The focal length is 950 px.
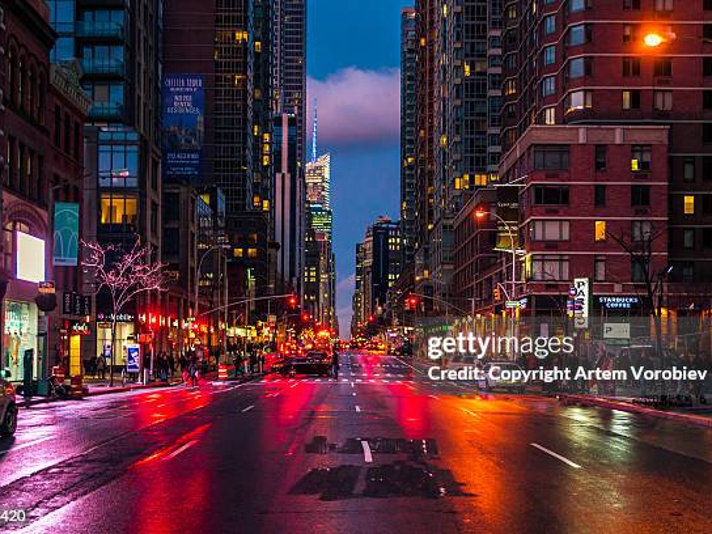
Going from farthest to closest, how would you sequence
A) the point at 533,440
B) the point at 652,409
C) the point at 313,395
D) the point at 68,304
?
the point at 68,304
the point at 313,395
the point at 652,409
the point at 533,440

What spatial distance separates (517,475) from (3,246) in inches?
1404

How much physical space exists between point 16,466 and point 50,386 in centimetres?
2381

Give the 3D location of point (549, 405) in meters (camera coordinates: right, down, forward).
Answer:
(7.69, 5.50, 38.10)

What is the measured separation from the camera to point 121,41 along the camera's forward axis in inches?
3130

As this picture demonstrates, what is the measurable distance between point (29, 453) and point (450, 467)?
818 centimetres

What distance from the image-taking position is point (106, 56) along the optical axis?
3132 inches

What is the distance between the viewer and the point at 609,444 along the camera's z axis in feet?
68.8

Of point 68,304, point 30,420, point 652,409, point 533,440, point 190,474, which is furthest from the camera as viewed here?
point 68,304

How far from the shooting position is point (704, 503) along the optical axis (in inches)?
510

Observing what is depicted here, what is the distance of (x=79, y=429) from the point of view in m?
23.7

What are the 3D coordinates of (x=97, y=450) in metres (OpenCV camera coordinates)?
(-5.06, 3.60, 18.58)

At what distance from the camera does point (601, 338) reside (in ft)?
198

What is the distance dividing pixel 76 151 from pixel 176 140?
19.1 metres

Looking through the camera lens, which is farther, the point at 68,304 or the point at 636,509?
the point at 68,304

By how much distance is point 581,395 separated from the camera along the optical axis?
4142 cm

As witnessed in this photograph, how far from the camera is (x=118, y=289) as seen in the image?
77.7 meters

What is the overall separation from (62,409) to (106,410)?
2224 millimetres

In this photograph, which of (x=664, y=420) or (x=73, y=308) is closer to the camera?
(x=664, y=420)

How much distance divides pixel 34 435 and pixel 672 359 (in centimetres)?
3010

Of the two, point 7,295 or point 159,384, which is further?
point 159,384

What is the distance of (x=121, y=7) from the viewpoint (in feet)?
260

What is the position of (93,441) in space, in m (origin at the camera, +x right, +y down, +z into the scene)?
(-5.65, 3.76, 20.43)
